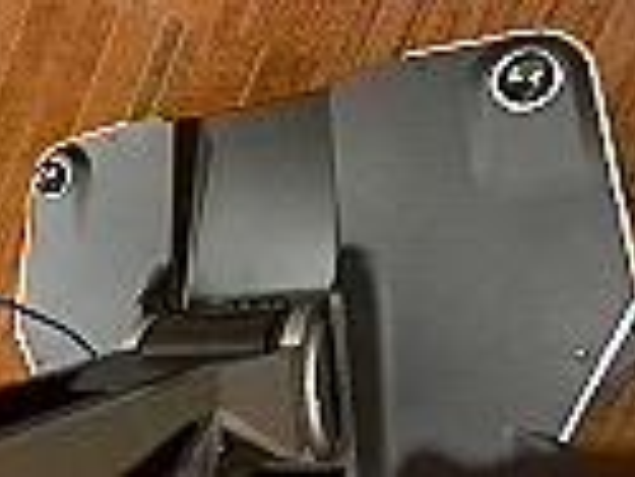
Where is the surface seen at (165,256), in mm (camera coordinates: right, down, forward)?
(-164, 19, 485)

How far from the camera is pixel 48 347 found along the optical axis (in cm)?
52.1

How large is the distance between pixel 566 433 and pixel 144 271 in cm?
41.4

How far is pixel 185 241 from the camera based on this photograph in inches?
19.71

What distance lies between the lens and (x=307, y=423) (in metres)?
0.32

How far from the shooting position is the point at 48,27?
36.27 inches

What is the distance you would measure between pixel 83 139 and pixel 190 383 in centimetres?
42.6

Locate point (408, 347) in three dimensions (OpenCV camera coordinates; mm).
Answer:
(77, 92, 392)

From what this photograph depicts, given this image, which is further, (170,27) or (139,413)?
(170,27)

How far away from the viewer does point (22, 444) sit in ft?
0.47

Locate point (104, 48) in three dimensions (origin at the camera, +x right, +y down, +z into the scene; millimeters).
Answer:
(-420, -376, 881)

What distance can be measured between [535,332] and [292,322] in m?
0.20

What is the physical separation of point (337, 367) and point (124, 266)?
10.81 inches

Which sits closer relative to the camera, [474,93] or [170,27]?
[474,93]

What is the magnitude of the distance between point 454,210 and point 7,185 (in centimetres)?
94.4

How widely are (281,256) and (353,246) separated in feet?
0.29

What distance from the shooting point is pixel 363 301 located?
1.327 feet

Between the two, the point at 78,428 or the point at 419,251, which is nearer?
the point at 78,428

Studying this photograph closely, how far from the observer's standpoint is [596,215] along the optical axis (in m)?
0.37

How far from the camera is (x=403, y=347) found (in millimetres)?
393

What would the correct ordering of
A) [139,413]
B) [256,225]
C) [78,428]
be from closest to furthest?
[78,428] < [139,413] < [256,225]

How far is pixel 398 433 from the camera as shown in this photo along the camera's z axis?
38.4cm

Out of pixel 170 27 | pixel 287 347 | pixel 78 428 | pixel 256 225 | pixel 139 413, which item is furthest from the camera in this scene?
pixel 170 27
